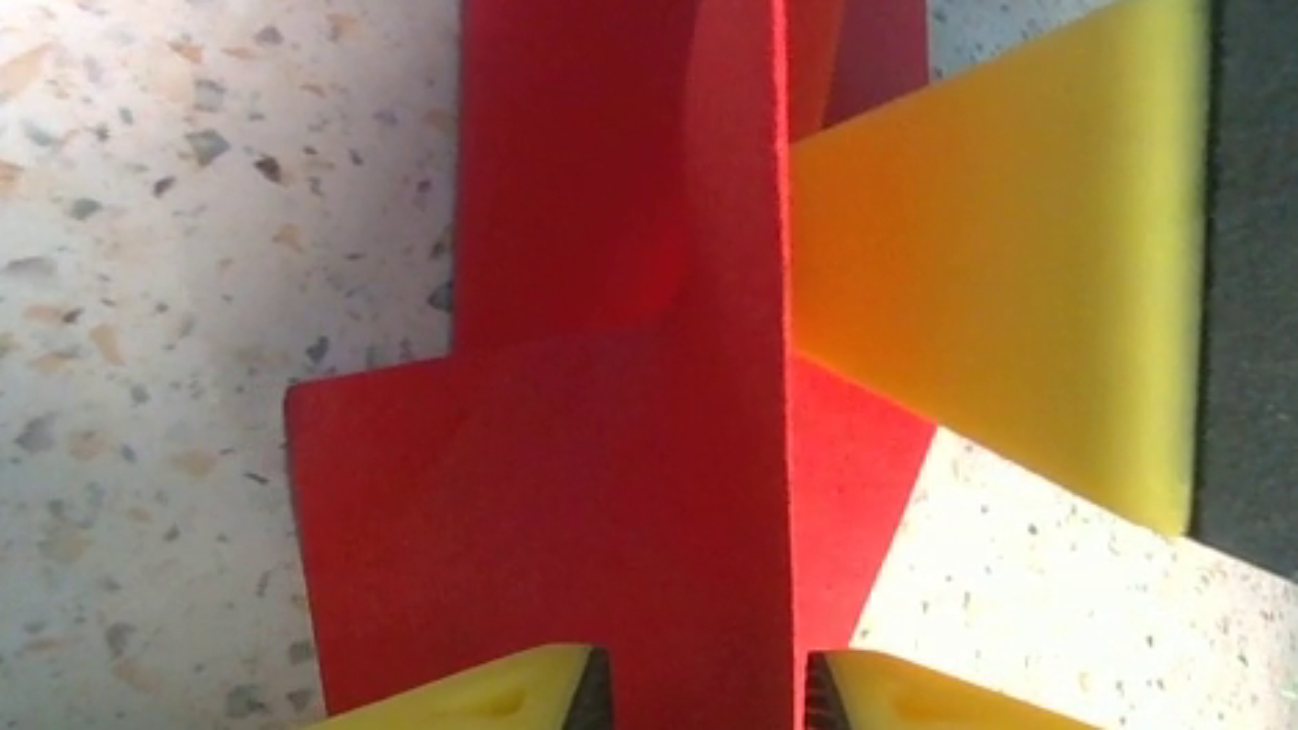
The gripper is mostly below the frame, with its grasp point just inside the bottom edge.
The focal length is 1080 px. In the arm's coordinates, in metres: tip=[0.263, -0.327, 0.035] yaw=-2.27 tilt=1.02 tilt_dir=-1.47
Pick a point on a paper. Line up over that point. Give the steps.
Paper: at (613, 499)
Spot straight below the gripper: (527, 667)
Offset right in the image ≈ -0.006 m (as if seen from straight overhead; perspective puts the point's pixel right of the landing spot)
Offset up in the image ≈ 0.017 m
Image right, in the arm's axes = (cos(yaw), sin(yaw)) = (cos(-2.27), sin(-2.27)) = (-0.644, -0.765)
Image up, in the arm's axes = (-sin(yaw), cos(yaw)) = (0.765, -0.644)
Move = offset right × image right + offset up × image up = -0.006 × (-0.644, -0.765) + 0.017 × (0.765, -0.644) = (0.017, -0.006) m
Target = tip + move = (0.263, -0.327) + (0.017, -0.006) = (0.280, -0.333) m
Distance to move = √(0.017² + (-0.006)²) = 0.018 m
Lined up before the move (within 0.02 m)? 0.018 < 0.02, so yes
